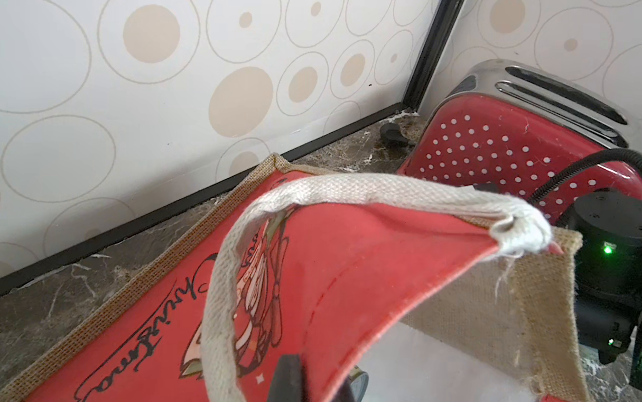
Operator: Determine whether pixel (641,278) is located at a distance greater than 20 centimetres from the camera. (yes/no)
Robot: yes
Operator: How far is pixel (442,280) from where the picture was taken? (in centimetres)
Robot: approximately 8.8 centimetres
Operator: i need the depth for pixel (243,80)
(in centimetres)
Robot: approximately 46.5 centimetres
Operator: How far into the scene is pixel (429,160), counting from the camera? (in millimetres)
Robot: approximately 492 millimetres
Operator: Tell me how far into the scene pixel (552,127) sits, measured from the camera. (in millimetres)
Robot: approximately 400 millimetres
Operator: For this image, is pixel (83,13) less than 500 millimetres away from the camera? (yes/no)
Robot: yes
